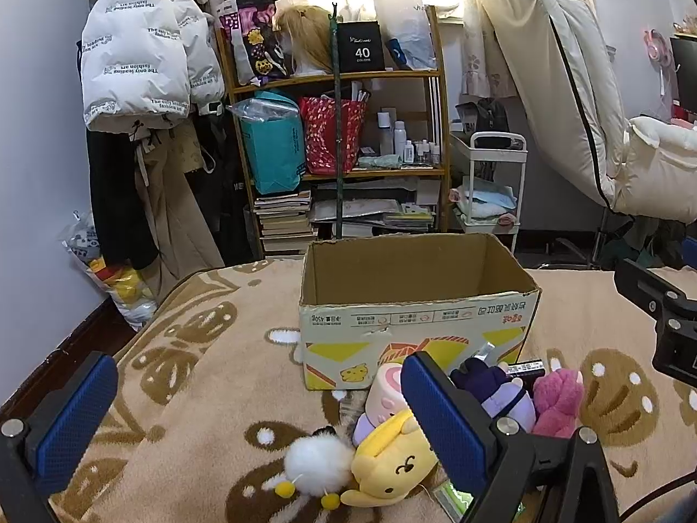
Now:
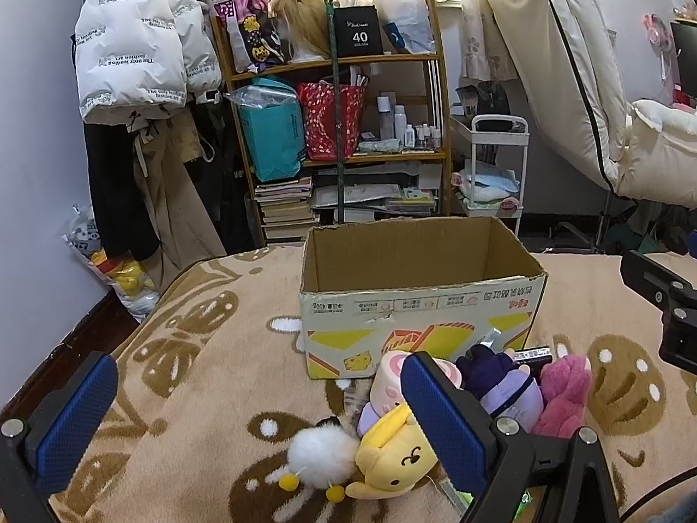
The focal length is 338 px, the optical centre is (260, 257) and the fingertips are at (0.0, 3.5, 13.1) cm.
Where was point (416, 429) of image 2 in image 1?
[412, 436]
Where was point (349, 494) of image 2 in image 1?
[344, 502]
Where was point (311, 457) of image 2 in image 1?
[308, 465]
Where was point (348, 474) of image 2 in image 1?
[343, 482]
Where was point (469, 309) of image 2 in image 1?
[463, 323]
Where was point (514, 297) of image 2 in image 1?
[508, 312]
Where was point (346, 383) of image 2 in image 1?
[342, 394]
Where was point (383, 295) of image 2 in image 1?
[380, 308]
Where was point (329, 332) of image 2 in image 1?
[326, 344]
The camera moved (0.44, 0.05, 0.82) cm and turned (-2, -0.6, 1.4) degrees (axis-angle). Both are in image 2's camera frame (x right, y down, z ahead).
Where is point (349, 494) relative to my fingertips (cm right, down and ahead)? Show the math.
Match in image 1: (344, 502)
Lens distortion: too large to triangulate
Estimated depth ≈ 20.6 cm
Right of the camera ≈ 6.9 cm
Down from the camera ≈ 18.3 cm
From the fingertips = (right, down, depth) - fingertips = (6.9, 18.3, 20.6) - (0.0, 3.5, 13.1) = (6.9, 14.8, 7.5) cm
Is that point where the fingertips would close? no
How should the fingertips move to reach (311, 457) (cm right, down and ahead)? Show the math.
Match in image 1: (308, 465)
Lens distortion: too large to triangulate
Estimated depth ≈ 22.7 cm
Right of the camera ≈ 4.0 cm
Down from the camera ≈ 15.5 cm
From the fingertips = (right, down, depth) - fingertips = (4.0, 15.5, 22.7) - (0.0, 3.5, 13.1) = (4.0, 12.0, 9.6) cm
Is that point where the fingertips would close? no
